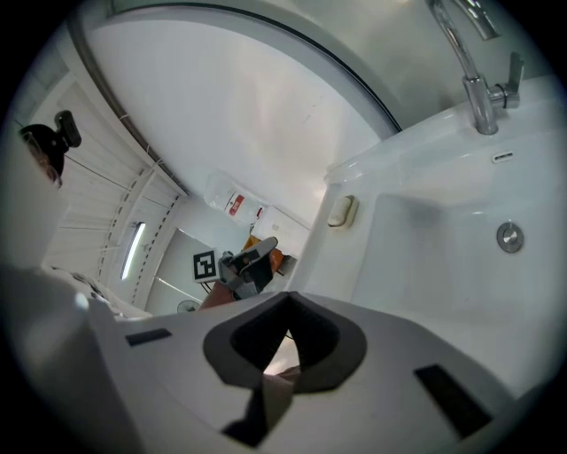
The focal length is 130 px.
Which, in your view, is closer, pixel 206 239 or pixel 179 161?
pixel 179 161

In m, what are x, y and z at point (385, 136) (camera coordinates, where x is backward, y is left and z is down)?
(-0.289, -0.283, -0.255)

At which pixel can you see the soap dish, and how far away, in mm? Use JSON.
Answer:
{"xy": [343, 210], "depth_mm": 353}

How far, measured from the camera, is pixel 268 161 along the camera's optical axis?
2.057 feet

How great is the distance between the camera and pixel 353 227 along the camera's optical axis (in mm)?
325

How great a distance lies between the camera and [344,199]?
370 millimetres

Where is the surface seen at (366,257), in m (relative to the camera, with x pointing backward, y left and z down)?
(-0.253, -0.166, 0.066)

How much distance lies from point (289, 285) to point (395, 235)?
12.22 inches

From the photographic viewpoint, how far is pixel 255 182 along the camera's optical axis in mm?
916

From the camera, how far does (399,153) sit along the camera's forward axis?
260 millimetres

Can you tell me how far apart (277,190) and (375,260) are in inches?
29.23

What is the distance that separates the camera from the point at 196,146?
0.792 metres

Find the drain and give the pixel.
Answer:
[508, 235]

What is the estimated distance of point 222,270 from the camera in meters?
0.237

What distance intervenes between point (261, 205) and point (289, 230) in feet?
1.140

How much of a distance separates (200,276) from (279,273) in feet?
6.610

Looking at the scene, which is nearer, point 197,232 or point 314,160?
point 314,160

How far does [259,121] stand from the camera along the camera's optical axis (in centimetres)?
41.5

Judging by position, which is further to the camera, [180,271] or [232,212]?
[180,271]
